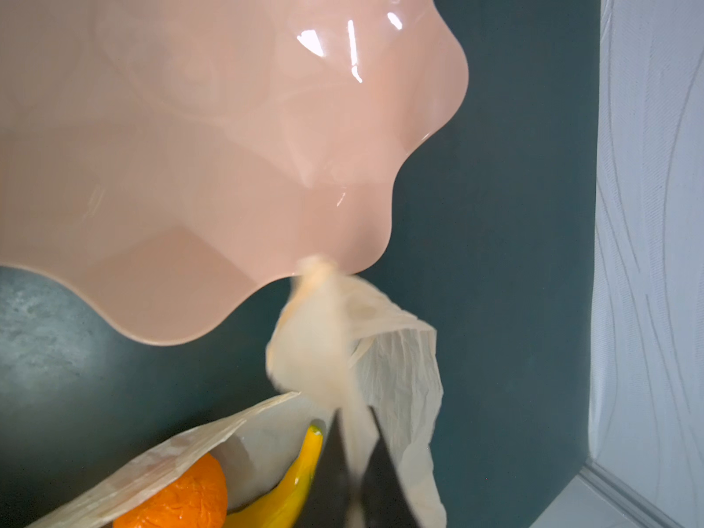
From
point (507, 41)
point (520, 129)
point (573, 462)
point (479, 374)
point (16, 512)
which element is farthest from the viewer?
point (573, 462)

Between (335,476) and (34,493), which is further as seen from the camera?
(34,493)

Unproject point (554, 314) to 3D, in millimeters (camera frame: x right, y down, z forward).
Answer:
(261, 60, 390)

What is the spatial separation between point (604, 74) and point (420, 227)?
27.7 centimetres

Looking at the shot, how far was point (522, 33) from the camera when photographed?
267 mm

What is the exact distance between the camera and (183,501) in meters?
0.17

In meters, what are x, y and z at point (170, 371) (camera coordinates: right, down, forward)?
(-0.120, 0.066, 0.194)

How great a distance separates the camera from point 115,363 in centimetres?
17.8

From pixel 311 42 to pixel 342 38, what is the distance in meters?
0.02

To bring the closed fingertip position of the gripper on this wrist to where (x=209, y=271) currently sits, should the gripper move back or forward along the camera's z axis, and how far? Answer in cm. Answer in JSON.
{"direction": "forward", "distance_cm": 4.2}

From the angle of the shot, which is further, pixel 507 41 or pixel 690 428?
pixel 690 428

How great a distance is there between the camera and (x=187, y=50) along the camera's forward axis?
151 millimetres

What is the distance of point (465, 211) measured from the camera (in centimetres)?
28.1

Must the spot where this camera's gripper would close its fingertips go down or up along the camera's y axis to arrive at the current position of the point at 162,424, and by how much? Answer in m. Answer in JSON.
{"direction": "down", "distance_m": 0.053}

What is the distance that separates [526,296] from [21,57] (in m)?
0.43

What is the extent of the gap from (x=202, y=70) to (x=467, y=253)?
255 mm

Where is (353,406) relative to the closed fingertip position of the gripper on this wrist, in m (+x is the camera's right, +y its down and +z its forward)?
(0.003, -0.008, -0.005)

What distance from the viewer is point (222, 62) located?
0.522 ft

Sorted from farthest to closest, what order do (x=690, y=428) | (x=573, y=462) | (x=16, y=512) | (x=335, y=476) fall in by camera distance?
(x=573, y=462) → (x=690, y=428) → (x=16, y=512) → (x=335, y=476)

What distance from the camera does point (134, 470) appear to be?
6.75 inches

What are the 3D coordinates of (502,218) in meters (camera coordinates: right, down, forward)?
(0.154, -0.045, 0.307)

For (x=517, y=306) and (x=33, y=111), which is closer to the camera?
(x=33, y=111)

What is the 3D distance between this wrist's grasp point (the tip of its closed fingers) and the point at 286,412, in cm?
15.8

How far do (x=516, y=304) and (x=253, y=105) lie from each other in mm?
332

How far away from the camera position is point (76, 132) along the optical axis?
122mm

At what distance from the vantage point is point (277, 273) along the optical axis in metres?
0.15

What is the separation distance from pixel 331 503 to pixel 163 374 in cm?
17.9
